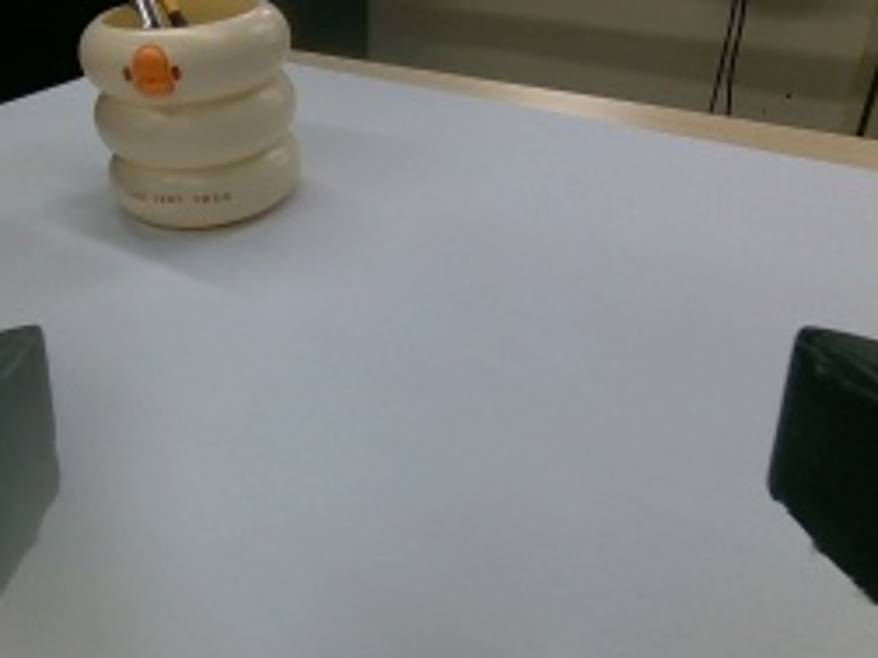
I'm wondering whether the cream holder is less wide than 4 cm. Answer yes or no.
no
